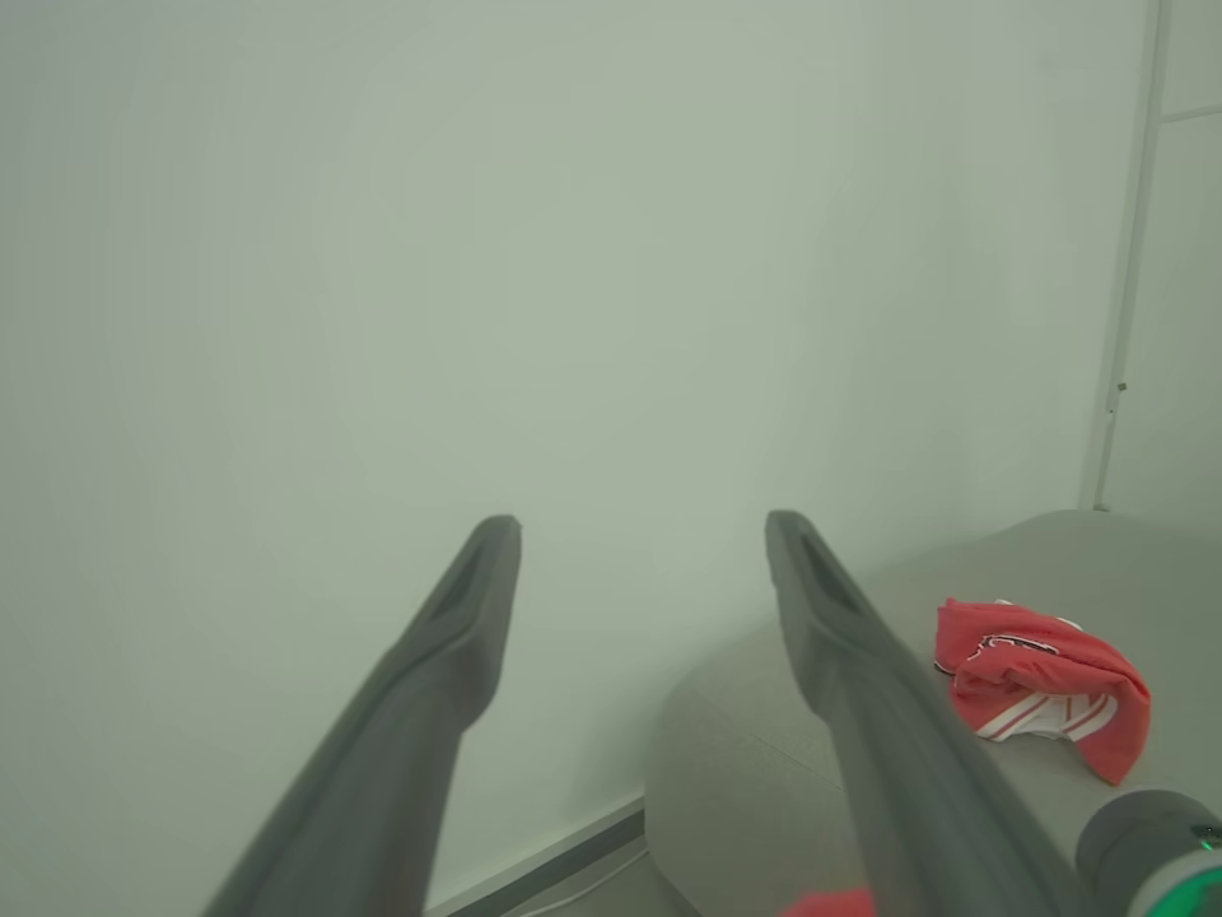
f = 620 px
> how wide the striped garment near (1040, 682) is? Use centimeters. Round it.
~10 centimeters
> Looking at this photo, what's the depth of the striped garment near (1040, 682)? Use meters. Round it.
~0.49 meters
